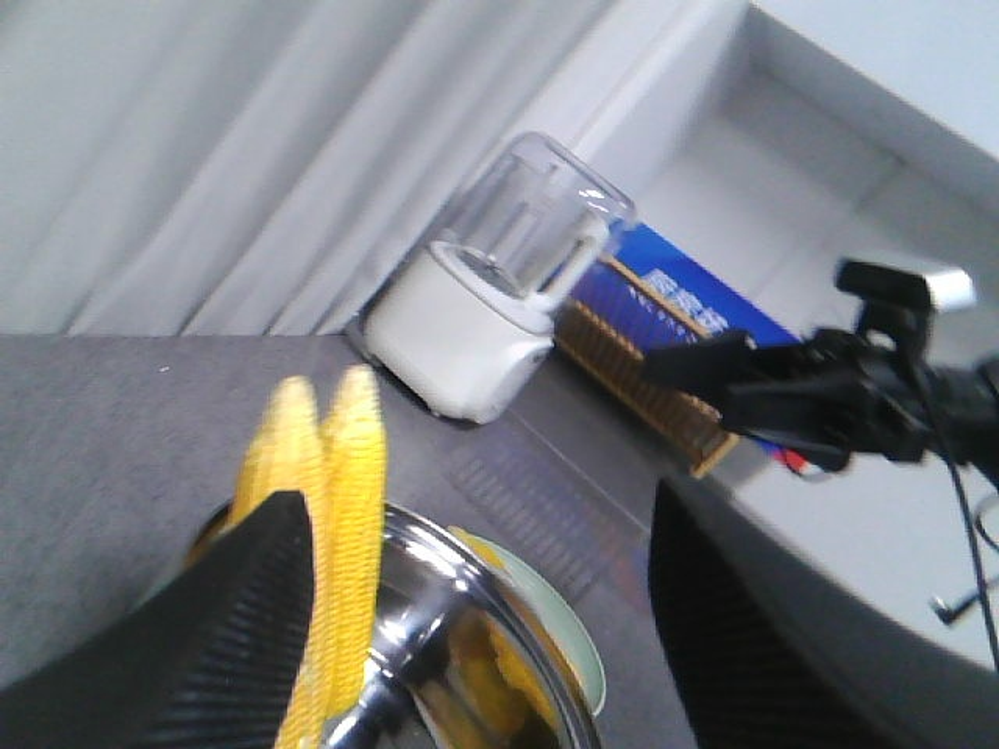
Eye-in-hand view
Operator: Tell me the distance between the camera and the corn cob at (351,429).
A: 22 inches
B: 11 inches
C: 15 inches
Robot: C
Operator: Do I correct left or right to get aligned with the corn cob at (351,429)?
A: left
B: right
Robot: A
